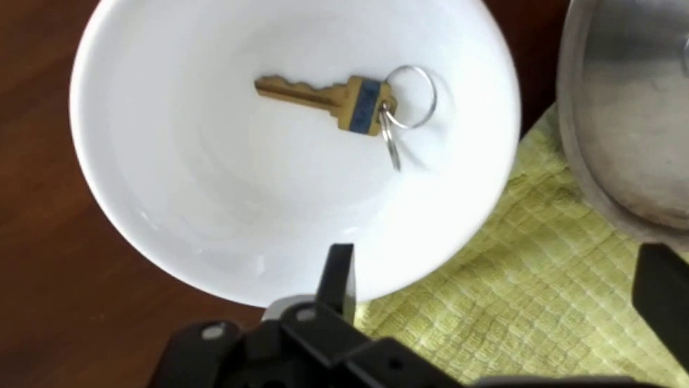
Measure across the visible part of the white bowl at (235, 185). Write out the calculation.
Actual size: about 13.0 cm
Edge pixels: (71, 124), (518, 124)
Size in pixels = 518 - 71 = 447 px
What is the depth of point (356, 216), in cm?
20.2
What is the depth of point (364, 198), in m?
0.201
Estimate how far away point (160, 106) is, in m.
0.162
